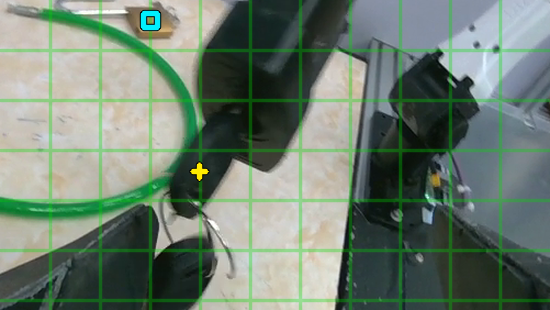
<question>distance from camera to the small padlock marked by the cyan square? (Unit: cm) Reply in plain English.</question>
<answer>Roughly 61.5 cm from the viewpoint.</answer>
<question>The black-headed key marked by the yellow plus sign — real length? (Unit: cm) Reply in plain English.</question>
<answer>close to 3.0 cm</answer>
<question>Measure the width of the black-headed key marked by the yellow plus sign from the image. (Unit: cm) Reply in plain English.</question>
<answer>1.2 cm or so.</answer>
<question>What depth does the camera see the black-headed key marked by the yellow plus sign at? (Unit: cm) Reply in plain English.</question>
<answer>Estimated at 11.6 cm.</answer>
